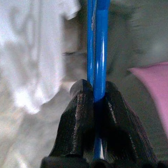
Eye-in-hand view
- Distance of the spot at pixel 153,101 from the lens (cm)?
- 57.2 cm.
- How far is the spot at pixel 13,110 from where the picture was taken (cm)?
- 82.5 cm.
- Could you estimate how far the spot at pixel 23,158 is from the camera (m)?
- 0.712 m.
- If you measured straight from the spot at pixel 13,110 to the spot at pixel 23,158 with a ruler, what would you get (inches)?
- 10.4 in.
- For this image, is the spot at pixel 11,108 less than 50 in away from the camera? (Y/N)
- Y.
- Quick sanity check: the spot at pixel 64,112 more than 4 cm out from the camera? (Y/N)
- Y.
